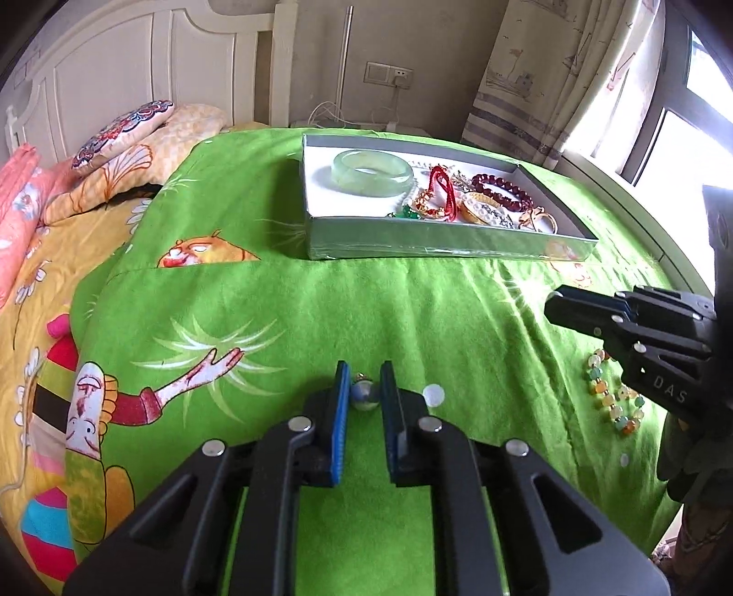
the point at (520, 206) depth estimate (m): 0.27
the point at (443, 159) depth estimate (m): 0.30
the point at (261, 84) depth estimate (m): 0.71
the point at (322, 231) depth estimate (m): 0.16
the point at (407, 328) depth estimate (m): 0.15
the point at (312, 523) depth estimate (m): 0.09
